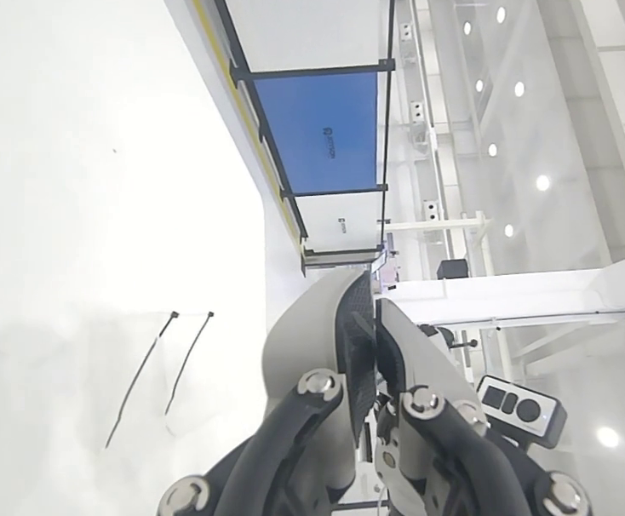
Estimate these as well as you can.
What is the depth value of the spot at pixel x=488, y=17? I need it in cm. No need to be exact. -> Approximately 494 centimeters
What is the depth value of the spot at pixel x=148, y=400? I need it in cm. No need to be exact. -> Approximately 34 centimeters
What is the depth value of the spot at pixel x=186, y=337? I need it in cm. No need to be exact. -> Approximately 43 centimeters
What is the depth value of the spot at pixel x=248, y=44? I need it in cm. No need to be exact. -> Approximately 238 centimeters
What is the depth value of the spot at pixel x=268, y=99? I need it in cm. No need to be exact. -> Approximately 280 centimeters
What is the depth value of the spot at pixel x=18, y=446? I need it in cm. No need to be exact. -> Approximately 22 centimeters
